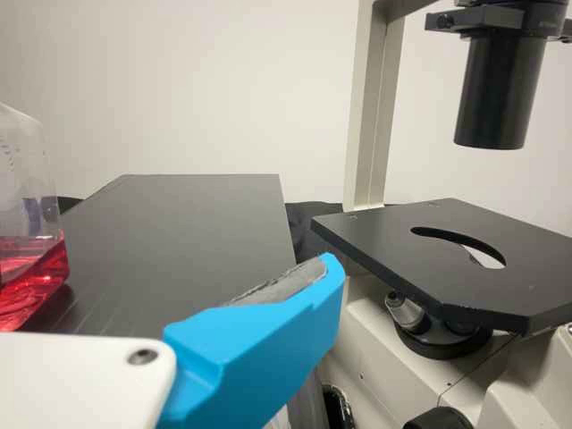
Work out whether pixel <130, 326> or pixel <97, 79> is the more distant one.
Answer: pixel <97, 79>
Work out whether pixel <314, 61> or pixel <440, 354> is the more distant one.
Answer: pixel <314, 61>
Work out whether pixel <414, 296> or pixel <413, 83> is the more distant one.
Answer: pixel <413, 83>
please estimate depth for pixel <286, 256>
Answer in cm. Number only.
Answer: 33.8
